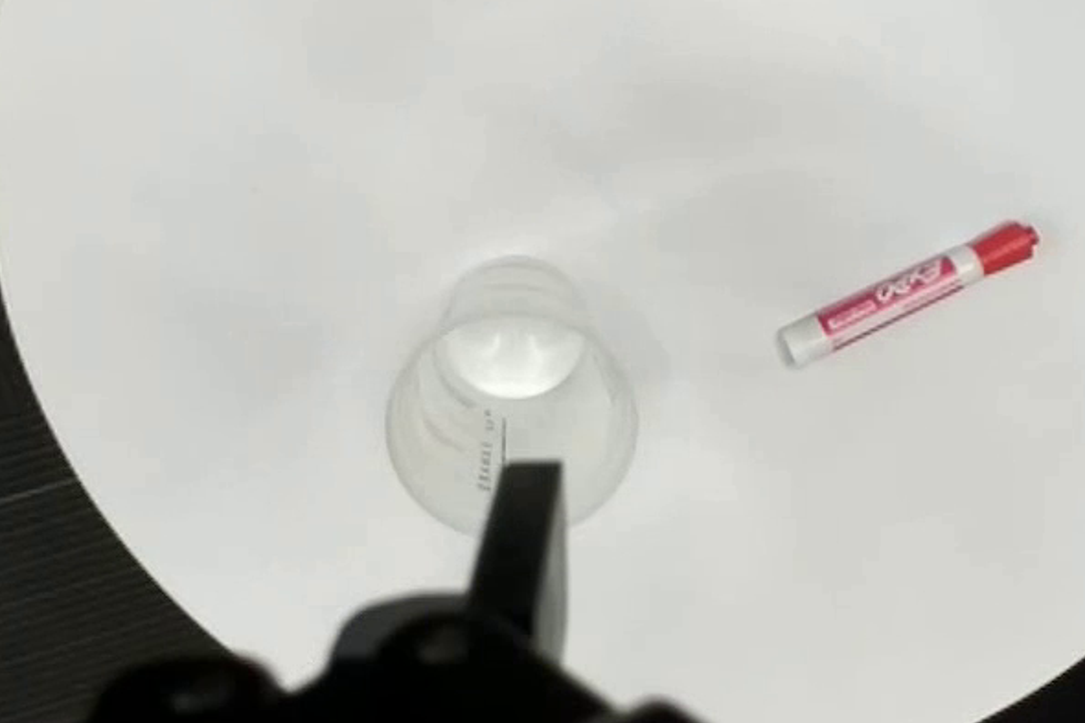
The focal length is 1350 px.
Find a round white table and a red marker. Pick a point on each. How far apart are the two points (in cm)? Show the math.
Round white table: pixel (274, 24), depth ≈ 53.8 cm
Red marker: pixel (909, 297), depth ≈ 58.2 cm
Gap in the image plane ≈ 28.1 cm
Depth gap = 58.2 - 53.8 = 4.4 cm
Total distance = √(gap in the image plane² + depth gap²) = √(28.1² + 4.4²) = 28.4 cm
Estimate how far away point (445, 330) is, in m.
0.481
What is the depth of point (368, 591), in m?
0.634
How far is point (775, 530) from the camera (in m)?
0.643
